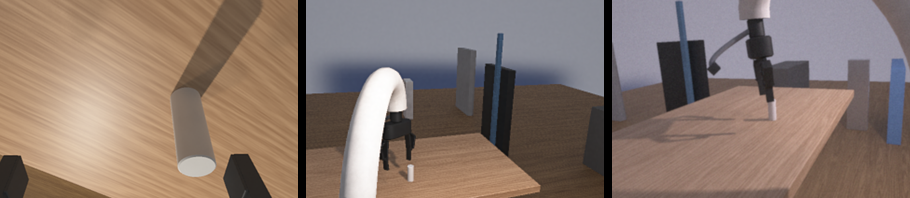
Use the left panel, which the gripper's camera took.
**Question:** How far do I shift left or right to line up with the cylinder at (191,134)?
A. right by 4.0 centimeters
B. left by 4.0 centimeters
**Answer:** A

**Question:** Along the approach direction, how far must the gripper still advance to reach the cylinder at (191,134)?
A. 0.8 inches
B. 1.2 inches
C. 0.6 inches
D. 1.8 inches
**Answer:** B

